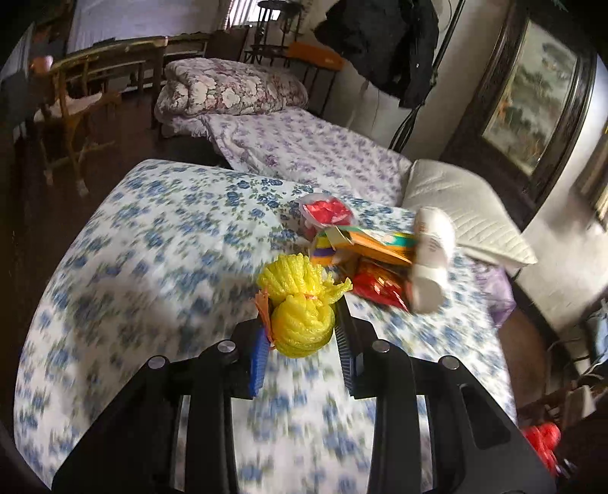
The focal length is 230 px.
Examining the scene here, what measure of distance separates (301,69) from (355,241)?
5.664 feet

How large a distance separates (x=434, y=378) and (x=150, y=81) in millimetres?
3379

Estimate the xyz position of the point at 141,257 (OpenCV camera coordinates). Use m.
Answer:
(-0.138, 0.012, 0.163)

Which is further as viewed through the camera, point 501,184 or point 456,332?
point 501,184

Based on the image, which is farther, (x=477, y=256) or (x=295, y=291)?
(x=477, y=256)

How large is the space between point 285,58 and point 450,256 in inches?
68.87

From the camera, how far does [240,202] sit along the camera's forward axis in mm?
242

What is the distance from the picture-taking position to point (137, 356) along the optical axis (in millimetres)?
113

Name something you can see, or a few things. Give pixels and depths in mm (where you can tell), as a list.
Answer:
- orange carton (376, 242): 167 mm
- red packet (376, 283): 188 mm
- tipped white paper cup (431, 258): 174 mm
- wooden chair (72, 113)
- yellow foam net (300, 301)
- bed (304, 152)

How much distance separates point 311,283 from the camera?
105mm

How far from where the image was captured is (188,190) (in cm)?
23.5

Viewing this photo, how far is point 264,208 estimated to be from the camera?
0.810 feet

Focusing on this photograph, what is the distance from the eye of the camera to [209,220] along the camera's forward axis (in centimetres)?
21.4

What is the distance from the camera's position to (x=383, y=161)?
0.98 m

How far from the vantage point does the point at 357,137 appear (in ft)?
3.55

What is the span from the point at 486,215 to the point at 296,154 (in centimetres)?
59.4

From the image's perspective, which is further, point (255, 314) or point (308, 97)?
point (308, 97)

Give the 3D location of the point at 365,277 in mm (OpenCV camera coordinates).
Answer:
(51, 29, 191)
